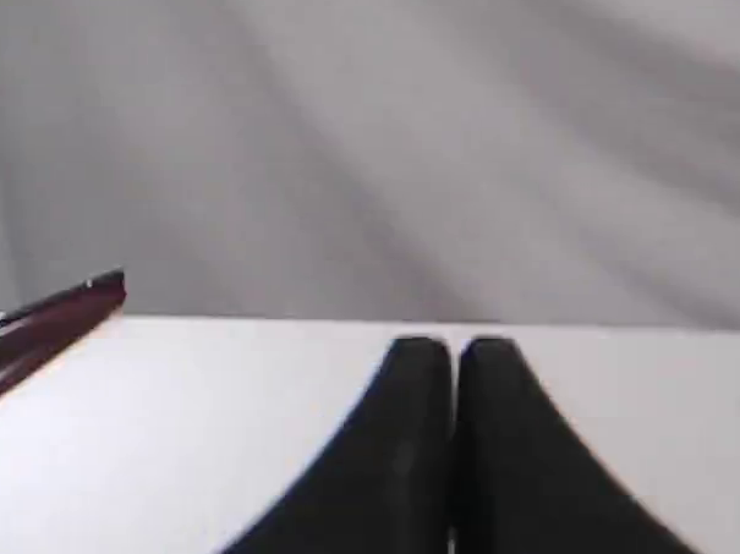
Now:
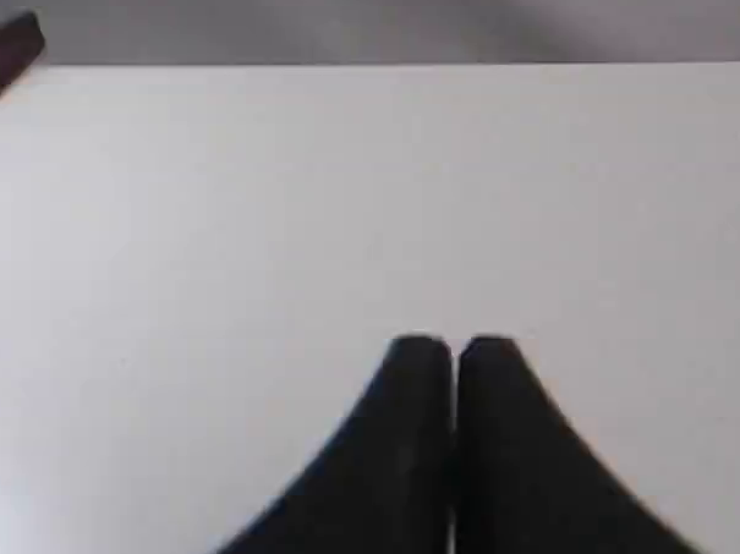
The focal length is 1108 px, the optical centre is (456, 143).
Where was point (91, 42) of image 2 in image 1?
hidden
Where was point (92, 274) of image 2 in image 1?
[159, 462]
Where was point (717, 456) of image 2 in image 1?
out of view
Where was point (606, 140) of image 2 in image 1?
[586, 381]
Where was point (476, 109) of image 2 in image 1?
hidden
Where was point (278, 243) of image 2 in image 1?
[314, 445]
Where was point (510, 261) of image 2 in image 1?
hidden
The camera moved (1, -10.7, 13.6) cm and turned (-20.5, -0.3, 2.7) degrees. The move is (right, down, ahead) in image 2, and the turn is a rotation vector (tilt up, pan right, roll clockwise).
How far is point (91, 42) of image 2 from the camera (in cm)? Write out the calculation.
Same point in image 1: hidden, so can't triangulate
Estimated depth ~ 158.5 cm
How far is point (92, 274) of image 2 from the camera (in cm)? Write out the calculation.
Same point in image 1: (159, 462)
Lens distortion: small
Corrected for the turn = (159, 462) rotated by (20.5, 0.3, -2.7) degrees = (182, 70)
Disparity in y = 70 - 274 = -204 px
Pixels from centre = 70 - 143 = -73 px
Depth = (focal length * move down - pixels from centre * move ahead) / disparity = (1108 * (-10.7) - (-73) * 13.6) / (-204) = (-11855.6 - (-992.8)) / (-204) = -10862.8 / (-204) = 53.2 cm
